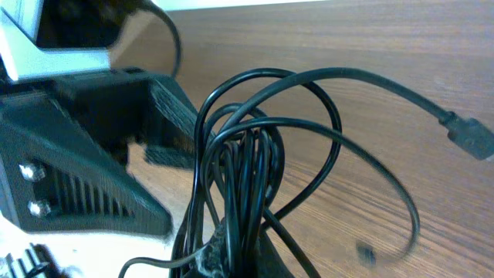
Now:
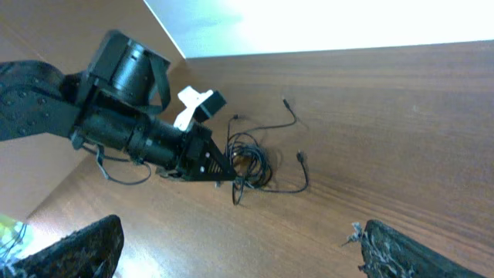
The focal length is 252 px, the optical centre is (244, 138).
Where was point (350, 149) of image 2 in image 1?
[351, 132]
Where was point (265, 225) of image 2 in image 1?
hidden
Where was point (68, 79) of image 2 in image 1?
moved
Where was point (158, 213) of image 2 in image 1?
hidden
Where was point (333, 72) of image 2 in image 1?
[335, 30]
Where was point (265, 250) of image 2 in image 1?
hidden
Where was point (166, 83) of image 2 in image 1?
moved
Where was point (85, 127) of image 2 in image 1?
moved
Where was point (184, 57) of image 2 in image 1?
[164, 10]
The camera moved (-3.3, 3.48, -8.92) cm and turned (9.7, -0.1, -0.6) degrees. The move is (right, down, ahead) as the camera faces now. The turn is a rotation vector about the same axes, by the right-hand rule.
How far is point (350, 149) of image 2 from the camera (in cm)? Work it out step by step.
In image 1: (351, 132)
Lens distortion: small
Without the rotation = (351, 132) rotated by (-9.7, 0.1, 0.6) degrees = (353, 176)
Parallax in y = 176 - 149 = 27 px
Pixels from centre = 176 - 138 = 38 px
Depth = (focal length × move down - pixels from centre × move ahead) / parallax = (252 × 3.48 - 38 × (-8.92)) / 27 = (876.96 - (-338.96)) / 27 = 1215.92 / 27 = 45.0 cm
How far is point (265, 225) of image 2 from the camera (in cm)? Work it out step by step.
In image 1: hidden, so can't triangulate
Depth by eye ≈ 42.1 cm
